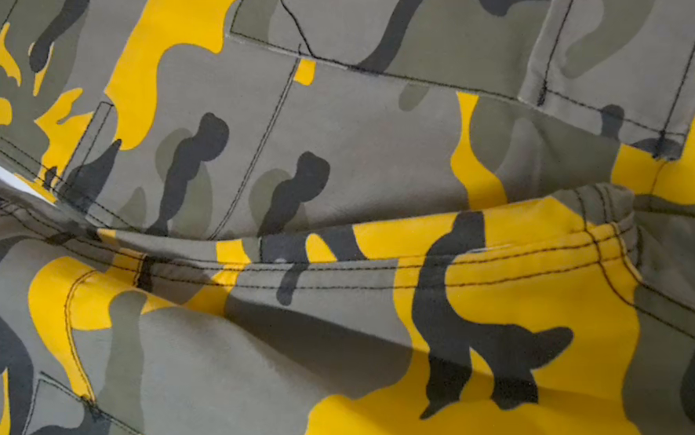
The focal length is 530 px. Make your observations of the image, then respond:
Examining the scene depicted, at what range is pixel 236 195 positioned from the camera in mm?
243

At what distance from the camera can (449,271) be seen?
17.9 cm

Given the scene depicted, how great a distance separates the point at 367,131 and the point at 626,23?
11.0 centimetres

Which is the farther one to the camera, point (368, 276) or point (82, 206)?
point (82, 206)

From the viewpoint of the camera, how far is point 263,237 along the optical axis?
223 millimetres

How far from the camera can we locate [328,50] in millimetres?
244

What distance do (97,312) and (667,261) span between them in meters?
0.210

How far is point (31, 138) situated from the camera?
29.3 centimetres

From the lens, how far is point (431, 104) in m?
0.221

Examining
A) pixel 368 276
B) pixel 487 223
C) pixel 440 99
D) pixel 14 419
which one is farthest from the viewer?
pixel 14 419

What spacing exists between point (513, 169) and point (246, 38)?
0.142 meters

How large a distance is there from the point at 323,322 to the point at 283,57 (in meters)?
0.119

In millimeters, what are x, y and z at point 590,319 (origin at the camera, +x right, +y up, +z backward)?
(80, -31, -167)

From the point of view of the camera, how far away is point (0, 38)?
0.322 metres

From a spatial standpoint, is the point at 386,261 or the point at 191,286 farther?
the point at 191,286

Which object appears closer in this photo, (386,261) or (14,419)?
(386,261)

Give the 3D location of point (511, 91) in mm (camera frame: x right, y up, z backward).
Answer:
(67, 48, -210)

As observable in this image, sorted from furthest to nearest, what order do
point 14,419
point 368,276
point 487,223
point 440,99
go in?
point 14,419
point 440,99
point 368,276
point 487,223

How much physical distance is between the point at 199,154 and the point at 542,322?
0.556 feet

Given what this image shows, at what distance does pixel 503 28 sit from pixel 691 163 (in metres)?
0.088

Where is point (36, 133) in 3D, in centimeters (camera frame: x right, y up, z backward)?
(-16.4, 4.2, -29.2)

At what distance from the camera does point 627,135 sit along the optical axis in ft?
0.627

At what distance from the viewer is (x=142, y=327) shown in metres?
0.206
